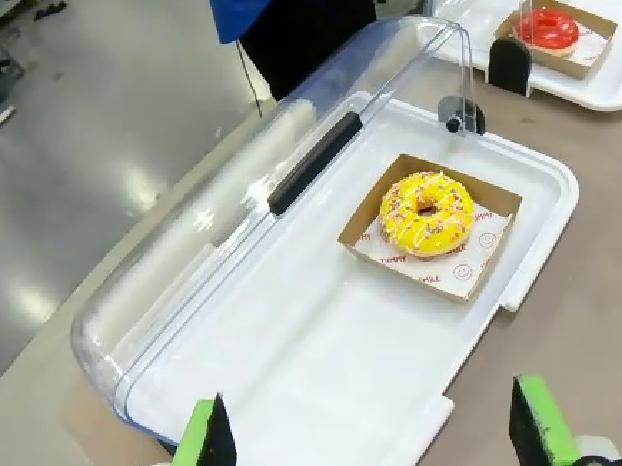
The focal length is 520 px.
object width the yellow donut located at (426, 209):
9.2 cm
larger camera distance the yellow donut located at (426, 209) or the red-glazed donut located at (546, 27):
The red-glazed donut
